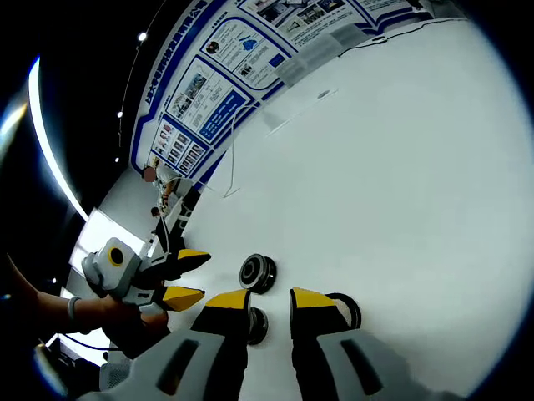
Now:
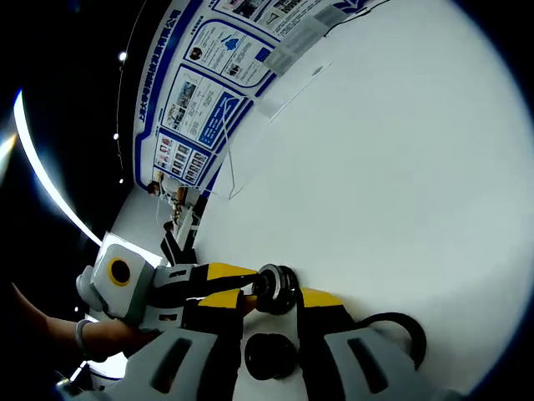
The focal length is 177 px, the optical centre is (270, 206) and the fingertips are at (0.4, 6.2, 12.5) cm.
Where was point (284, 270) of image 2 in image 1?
[268, 260]
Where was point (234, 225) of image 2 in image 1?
[227, 221]
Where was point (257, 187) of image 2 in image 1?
[253, 191]
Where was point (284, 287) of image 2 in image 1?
[265, 273]
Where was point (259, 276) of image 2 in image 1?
[247, 261]
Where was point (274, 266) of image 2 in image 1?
[261, 256]
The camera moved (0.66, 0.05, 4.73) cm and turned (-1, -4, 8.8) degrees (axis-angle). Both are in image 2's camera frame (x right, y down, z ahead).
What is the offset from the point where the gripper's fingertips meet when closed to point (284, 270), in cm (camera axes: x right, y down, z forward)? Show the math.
Same point in image 1: (268, 260)
Lens distortion: too large to triangulate
Depth by eye ≈ 13.5 cm
Right of the camera ≈ 1.2 cm
Down from the camera ≈ 5.1 cm
Offset = (right, down, depth) - fingertips = (1.2, 5.1, 13.5) - (0.4, 6.2, 12.5) = (0.8, -1.1, 1.0) cm
Between the fingers? maybe
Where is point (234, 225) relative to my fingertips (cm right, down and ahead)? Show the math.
Same point in image 1: (227, 221)
Lens distortion: small
Without the rotation = (227, 221) rotated by (1, 4, -8.8) degrees = (242, 223)
Parallax in x = 242 - 234 = 8 px, too small to triangulate
Depth by eye ≈ 31.8 cm
Right of the camera ≈ -6.6 cm
Down from the camera ≈ 3.6 cm
Offset = (right, down, depth) - fingertips = (-6.6, 3.6, 31.8) - (0.4, 6.2, 12.5) = (-7.0, -2.6, 19.3) cm
Between the fingers? no
